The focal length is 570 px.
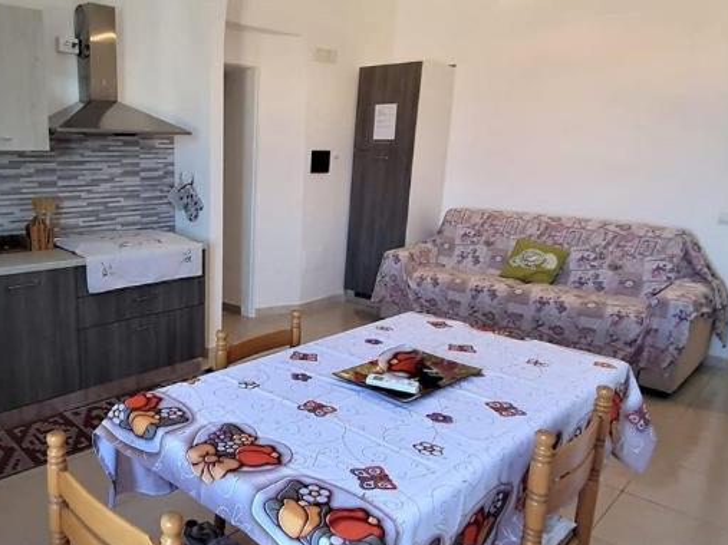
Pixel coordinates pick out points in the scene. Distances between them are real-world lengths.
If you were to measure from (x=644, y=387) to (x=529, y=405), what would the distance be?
2648 mm

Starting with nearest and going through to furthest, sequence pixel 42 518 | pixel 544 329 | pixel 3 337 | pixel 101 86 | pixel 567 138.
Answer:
pixel 42 518 < pixel 3 337 < pixel 101 86 < pixel 544 329 < pixel 567 138

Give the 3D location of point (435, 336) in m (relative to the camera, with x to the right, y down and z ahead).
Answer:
(0.21, 0.22, 2.11)

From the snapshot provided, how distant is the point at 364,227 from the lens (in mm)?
5304

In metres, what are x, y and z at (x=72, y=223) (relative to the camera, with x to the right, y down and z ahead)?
(-1.74, -0.30, 3.09)

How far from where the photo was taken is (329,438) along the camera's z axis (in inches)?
51.5

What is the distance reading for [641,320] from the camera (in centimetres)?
379

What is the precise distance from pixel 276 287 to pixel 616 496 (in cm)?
292

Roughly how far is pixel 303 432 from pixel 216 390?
0.30 m

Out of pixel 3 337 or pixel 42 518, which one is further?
pixel 3 337

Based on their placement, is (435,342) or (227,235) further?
(227,235)

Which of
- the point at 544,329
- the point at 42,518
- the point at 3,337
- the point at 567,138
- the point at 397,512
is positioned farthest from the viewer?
the point at 567,138

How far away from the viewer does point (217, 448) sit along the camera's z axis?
1197 millimetres

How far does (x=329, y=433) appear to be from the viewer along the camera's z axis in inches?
52.3

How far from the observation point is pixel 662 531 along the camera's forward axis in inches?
100

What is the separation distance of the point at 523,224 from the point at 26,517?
3948 millimetres

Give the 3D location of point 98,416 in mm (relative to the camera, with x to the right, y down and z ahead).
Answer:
(-1384, 756, 2725)

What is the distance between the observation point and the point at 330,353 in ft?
6.01

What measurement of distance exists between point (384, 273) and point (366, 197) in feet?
3.11

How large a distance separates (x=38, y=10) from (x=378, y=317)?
3.44 meters

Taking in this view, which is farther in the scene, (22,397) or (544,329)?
(544,329)

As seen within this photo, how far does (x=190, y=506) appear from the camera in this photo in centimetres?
224

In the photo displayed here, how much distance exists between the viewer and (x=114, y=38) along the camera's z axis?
9.69 ft
